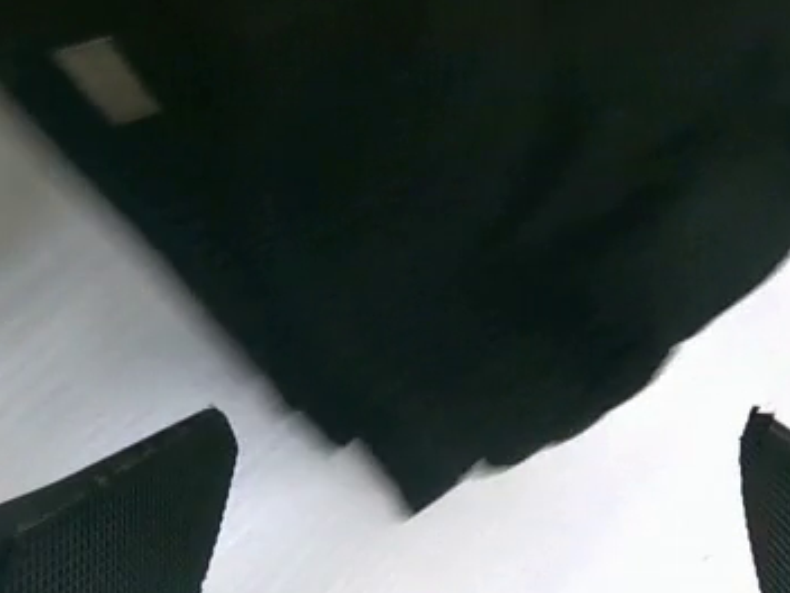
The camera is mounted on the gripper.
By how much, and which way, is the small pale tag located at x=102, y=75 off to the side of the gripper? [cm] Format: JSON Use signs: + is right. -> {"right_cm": -7.4}
